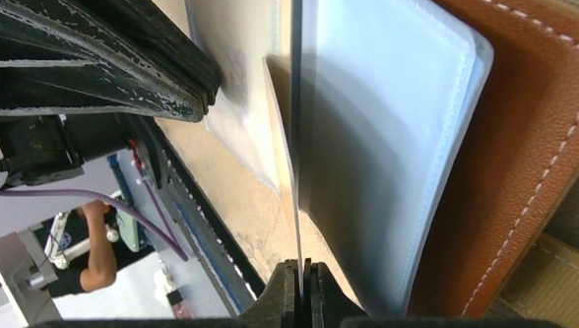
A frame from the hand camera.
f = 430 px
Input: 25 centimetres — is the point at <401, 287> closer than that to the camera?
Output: Yes
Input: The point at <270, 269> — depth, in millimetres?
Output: 278 millimetres, roughly.
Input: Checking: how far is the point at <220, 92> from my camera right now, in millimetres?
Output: It's roughly 164 millimetres from the lens.
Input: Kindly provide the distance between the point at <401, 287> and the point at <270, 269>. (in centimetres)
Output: roughly 18.7 centimetres
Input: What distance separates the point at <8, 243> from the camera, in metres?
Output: Approximately 1.319 metres.
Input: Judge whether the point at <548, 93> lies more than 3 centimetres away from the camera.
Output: Yes
